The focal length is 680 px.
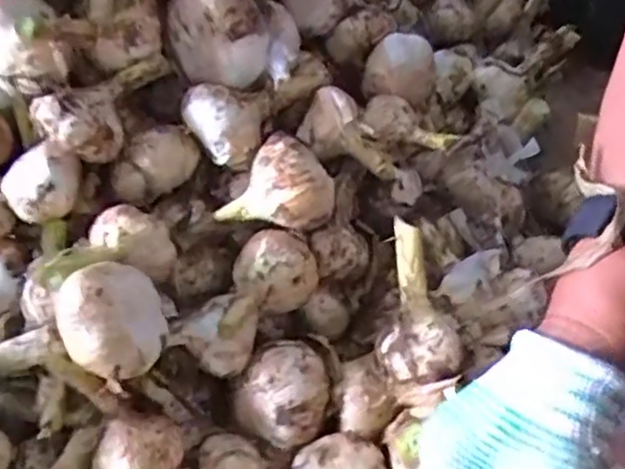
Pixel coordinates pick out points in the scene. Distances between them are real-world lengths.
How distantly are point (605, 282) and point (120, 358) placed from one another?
0.222 meters

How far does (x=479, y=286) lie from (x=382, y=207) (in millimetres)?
83

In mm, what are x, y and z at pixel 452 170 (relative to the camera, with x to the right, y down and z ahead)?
(102, -47, 496)

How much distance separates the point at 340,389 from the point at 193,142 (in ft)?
0.569

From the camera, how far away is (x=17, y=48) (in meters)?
0.366

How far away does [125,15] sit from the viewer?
0.385 meters

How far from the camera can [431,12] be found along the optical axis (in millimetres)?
642

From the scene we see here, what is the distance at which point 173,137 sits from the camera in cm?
41.4

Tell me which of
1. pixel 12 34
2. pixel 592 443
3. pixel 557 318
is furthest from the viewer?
pixel 12 34

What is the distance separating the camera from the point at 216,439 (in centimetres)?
39.1

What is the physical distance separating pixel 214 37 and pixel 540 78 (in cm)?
29.0

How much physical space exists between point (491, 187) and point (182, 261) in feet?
0.753

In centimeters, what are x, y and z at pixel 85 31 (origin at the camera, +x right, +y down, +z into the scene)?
(-12.9, -11.5, 38.3)

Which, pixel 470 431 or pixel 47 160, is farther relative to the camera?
pixel 47 160

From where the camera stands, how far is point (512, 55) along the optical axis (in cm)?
72.3

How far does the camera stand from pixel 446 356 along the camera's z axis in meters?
0.375

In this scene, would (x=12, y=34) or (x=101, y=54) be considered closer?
(x=12, y=34)

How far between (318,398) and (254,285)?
7.4cm

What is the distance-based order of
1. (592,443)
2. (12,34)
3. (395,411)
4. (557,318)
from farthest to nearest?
(395,411)
(12,34)
(557,318)
(592,443)

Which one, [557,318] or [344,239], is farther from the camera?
[344,239]

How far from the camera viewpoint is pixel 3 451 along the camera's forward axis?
356mm

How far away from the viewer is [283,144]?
0.393 meters

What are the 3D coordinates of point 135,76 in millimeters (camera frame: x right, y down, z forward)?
(-106, -95, 405)
